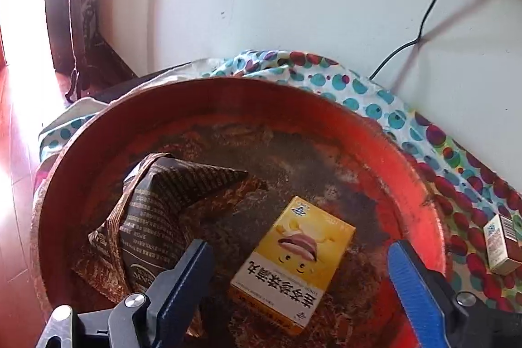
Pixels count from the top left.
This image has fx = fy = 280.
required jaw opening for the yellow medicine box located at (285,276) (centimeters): 5.1
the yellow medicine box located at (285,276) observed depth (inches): 6.3
